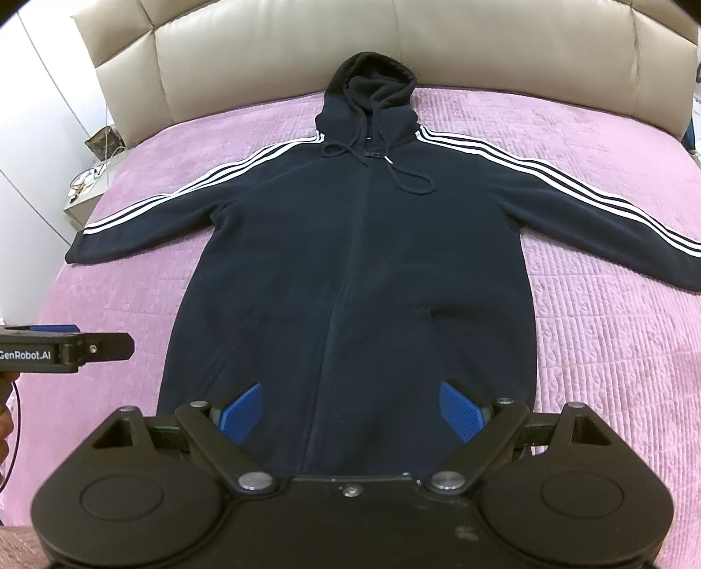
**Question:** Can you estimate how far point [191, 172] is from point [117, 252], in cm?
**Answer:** Around 23 cm.

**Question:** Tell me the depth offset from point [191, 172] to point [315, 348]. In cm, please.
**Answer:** Looks like -26 cm.

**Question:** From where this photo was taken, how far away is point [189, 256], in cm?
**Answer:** 50 cm or so.

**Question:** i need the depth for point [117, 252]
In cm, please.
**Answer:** That's 54 cm.

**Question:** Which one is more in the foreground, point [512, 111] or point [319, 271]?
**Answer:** That would be point [319, 271].

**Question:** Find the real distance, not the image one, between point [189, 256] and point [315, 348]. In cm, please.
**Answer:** They're about 28 cm apart.

